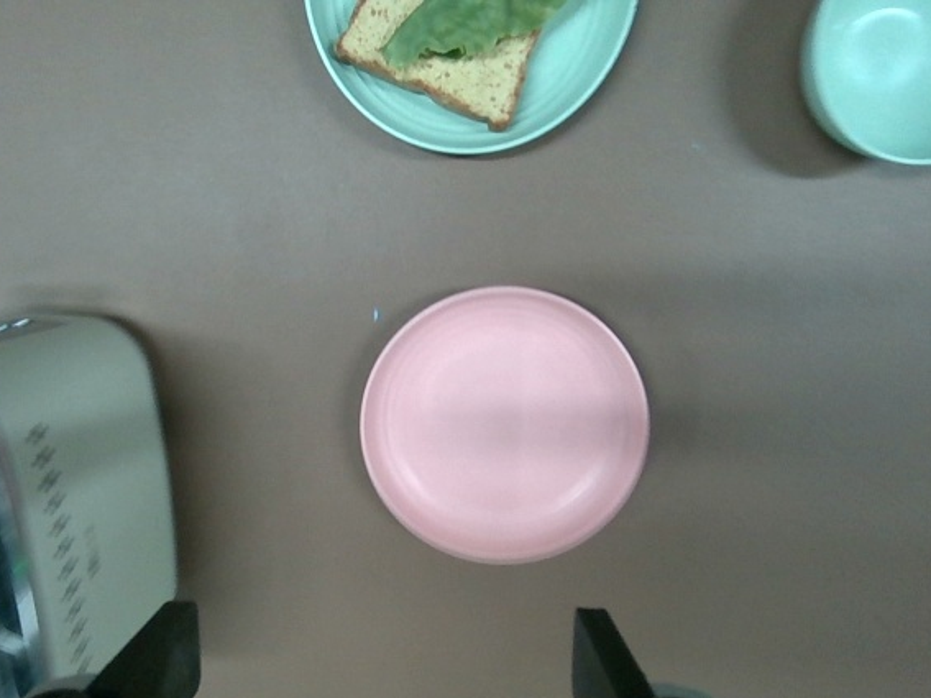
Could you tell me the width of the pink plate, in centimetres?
20.3 cm.
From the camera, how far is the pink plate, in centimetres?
46.6 cm.
